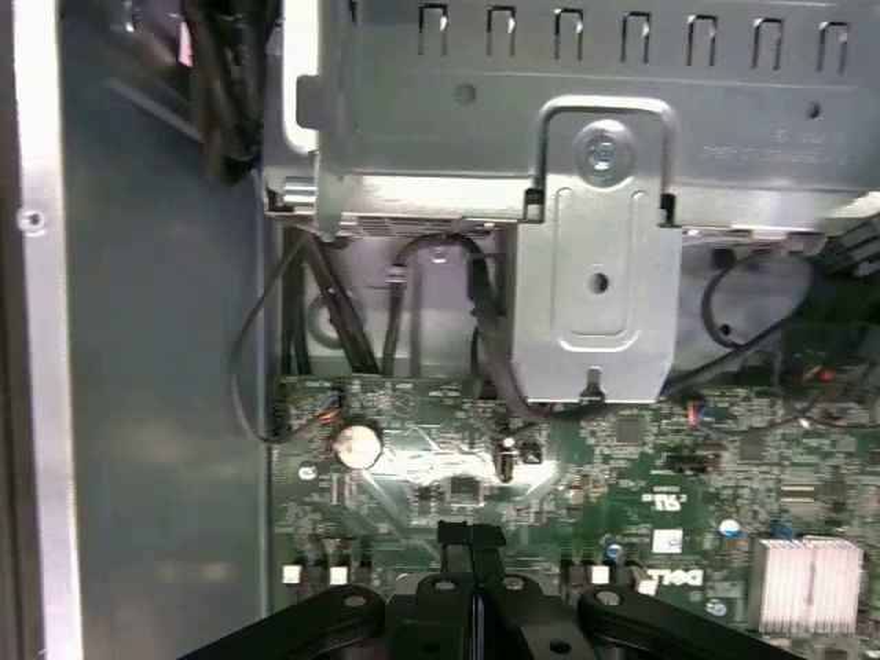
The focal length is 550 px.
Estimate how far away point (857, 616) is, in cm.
26.3
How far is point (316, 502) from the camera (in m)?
0.252
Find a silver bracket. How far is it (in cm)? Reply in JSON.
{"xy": [600, 264], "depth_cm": 16.0}
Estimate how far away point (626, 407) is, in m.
0.249
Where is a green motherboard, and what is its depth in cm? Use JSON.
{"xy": [634, 487], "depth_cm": 25.5}
